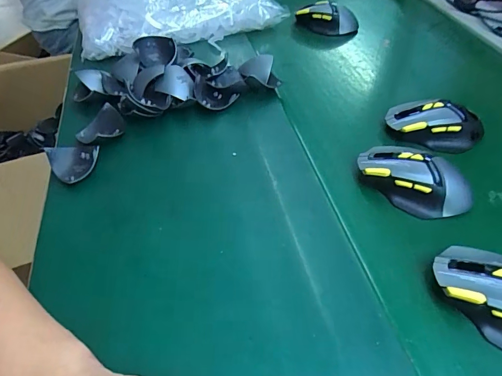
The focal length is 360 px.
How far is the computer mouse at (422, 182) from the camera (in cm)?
38.1
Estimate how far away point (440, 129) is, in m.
0.417
